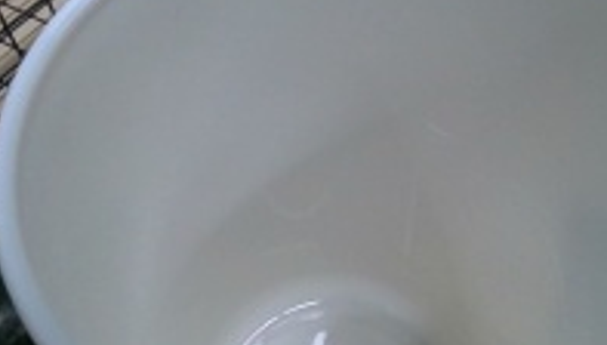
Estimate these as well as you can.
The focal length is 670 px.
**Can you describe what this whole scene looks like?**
The view is a blurry close-up of the inside of a pale, greyish-white container with a curved rim on the left. Soft shadows fall across its smooth inner wall, and there are shiny highlights near the bottom. A bit of dark wire grid shows in the top left corner.

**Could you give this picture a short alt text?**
Close-up looking into a smooth, pale round container

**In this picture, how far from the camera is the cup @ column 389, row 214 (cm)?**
Close to 11.2cm.

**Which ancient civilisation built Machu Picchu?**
Machu Picchu was built by the Inca in the 15th century.

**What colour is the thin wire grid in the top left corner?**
Black or very dark

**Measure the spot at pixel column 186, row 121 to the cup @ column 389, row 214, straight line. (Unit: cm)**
Straight line: 4.4cm.

